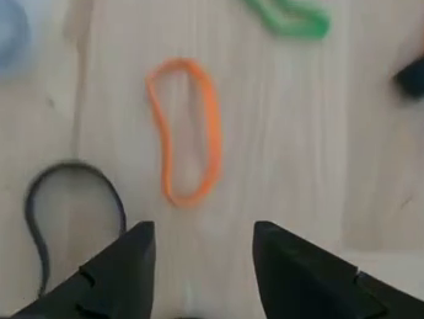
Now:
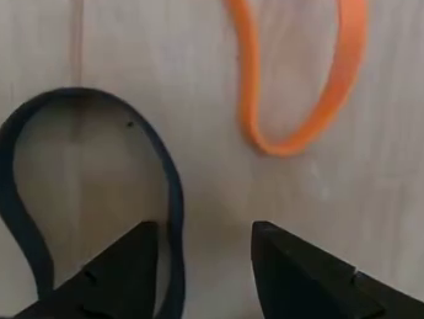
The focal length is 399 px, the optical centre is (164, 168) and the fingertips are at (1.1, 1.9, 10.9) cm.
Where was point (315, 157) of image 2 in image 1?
[204, 210]
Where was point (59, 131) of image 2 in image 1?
[62, 187]
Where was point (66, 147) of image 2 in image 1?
[65, 196]
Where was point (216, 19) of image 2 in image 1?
[151, 131]
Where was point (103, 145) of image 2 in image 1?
[86, 197]
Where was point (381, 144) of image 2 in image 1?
[243, 204]
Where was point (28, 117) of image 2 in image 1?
[46, 175]
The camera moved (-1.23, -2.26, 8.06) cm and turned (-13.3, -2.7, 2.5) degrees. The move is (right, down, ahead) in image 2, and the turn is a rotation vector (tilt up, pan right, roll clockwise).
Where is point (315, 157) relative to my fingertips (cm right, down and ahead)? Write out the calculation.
Match in image 1: (204, 210)
Lens distortion: small
With the camera's turn undone = (204, 210) rotated by (13.3, 2.7, -2.5) degrees = (223, 115)
Parallax in x = 223 - 315 = -92 px
Pixels from centre = 223 - 164 = 59 px
Depth = (focal length * move right - pixels from centre * move ahead) / parallax = (399 * (-1.23) - 59 * 8.06) / (-92) = (-490.77 - 475.54) / (-92) = -966.31 / (-92) = 10.5 cm
Right of the camera = (x - centre x) * depth / focal length = (315 - 164) * 10.5 / 399 = 4.0 cm
Down from the camera = (y - centre y) * depth / focal length = (157 - 168) * 10.5 / 399 = -0.3 cm
Offset = (right, down, depth) - fingertips = (4.0, -0.3, 10.5) - (1.1, 1.9, 10.9) = (2.9, -2.2, -0.4) cm
Is that point where the fingertips would close? no
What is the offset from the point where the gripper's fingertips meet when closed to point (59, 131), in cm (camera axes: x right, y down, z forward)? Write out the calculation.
Match in image 1: (62, 187)
Lens distortion: small
With the camera's turn undone = (62, 187) rotated by (13.3, 2.7, -2.5) degrees = (79, 98)
Parallax in y = 98 - 131 = -33 px
Pixels from centre = 98 - 168 = -70 px
Depth = (focal length * move down - pixels from centre * move ahead) / parallax = (399 * (-2.26) - (-70) * 8.06) / (-33) = (-901.74 - (-564.2)) / (-33) = -337.54 / (-33) = 10.2 cm
Right of the camera = (x - centre x) * depth / focal length = (59 - 164) * 10.2 / 399 = -2.7 cm
Down from the camera = (y - centre y) * depth / focal length = (131 - 168) * 10.2 / 399 = -0.9 cm
Offset = (right, down, depth) - fingertips = (-2.7, -0.9, 10.2) - (1.1, 1.9, 10.9) = (-3.8, -2.8, -0.7) cm
Is that point where the fingertips would close? no
